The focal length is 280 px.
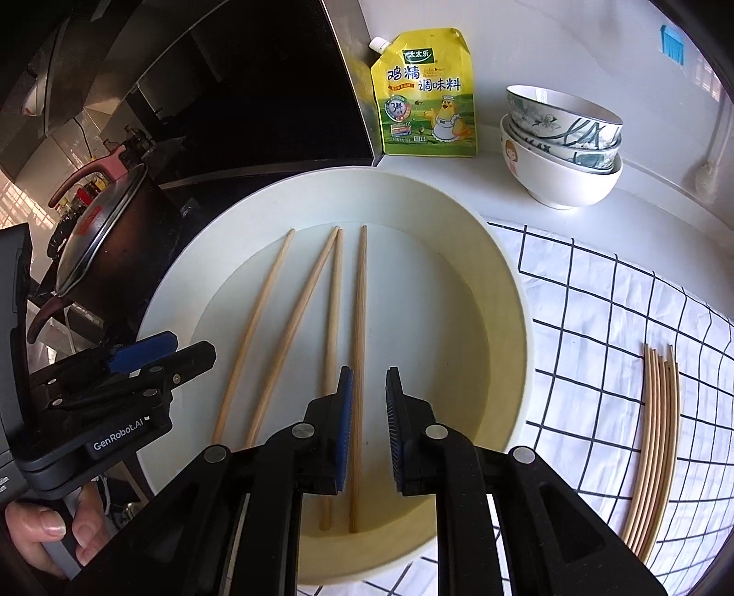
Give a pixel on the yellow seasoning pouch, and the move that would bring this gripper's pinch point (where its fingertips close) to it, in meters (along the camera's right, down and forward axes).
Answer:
(425,96), offset (0.068, -0.301, 0.136)

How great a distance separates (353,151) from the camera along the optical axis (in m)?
0.329

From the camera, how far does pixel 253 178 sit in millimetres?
413

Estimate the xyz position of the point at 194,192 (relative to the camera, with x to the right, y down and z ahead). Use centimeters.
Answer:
(-36.7, -25.5, 47.2)

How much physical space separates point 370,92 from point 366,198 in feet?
0.604

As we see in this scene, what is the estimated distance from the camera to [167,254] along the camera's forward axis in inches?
10.02

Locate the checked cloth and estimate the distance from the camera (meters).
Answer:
(597, 321), 0.178 meters

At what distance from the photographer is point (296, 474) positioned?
62mm

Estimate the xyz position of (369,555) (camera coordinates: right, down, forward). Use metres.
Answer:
(0.001, 0.117, 0.098)

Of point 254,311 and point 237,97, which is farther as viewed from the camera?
point 237,97

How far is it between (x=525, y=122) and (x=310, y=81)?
9.38 inches

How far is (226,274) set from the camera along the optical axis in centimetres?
26.2

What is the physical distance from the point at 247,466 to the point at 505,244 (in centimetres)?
24.3

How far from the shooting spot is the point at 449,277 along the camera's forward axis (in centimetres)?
20.5

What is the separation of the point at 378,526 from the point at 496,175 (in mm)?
363

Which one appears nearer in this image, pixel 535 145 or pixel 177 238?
pixel 535 145

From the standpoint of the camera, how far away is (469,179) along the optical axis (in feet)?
0.957

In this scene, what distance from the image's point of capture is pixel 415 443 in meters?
0.075

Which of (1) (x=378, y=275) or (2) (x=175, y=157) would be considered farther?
(2) (x=175, y=157)
